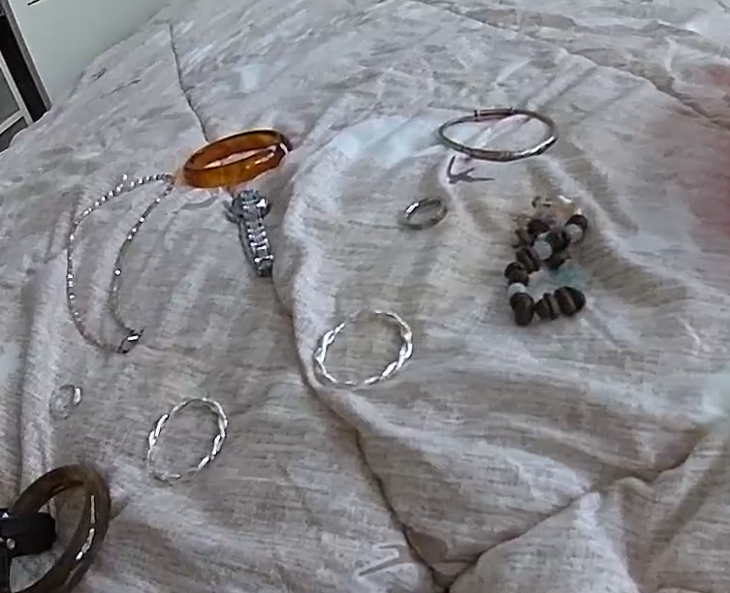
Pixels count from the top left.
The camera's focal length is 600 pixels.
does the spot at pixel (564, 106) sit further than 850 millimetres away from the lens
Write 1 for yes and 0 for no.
0
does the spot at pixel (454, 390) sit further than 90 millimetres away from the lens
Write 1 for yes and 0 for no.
1
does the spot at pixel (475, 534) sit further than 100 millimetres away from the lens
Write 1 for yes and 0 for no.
1
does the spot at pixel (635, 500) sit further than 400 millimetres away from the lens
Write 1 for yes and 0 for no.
0
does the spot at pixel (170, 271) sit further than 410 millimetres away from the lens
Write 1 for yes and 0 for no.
0
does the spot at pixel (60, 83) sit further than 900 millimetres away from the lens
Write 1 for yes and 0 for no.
1
